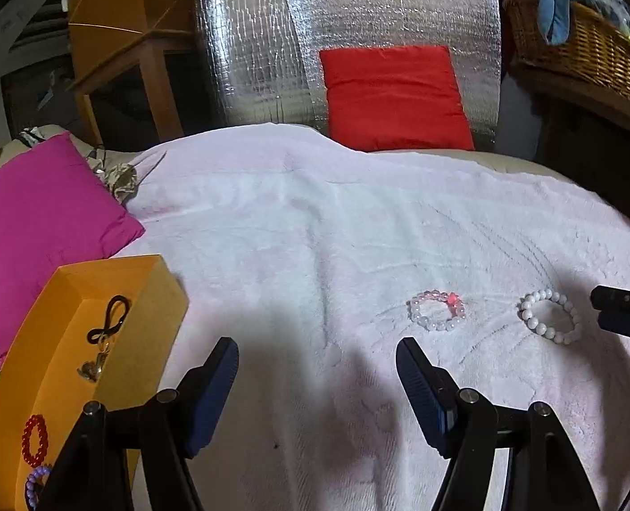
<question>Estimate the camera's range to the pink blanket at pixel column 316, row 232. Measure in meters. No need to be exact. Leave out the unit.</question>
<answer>0.31</answer>
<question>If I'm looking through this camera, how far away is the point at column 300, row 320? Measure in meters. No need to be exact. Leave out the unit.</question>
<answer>0.22</answer>
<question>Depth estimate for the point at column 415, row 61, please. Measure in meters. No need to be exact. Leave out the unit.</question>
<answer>0.62</answer>
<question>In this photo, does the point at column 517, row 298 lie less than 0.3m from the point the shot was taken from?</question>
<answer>Yes.</answer>
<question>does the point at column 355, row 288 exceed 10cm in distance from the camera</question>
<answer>Yes.</answer>
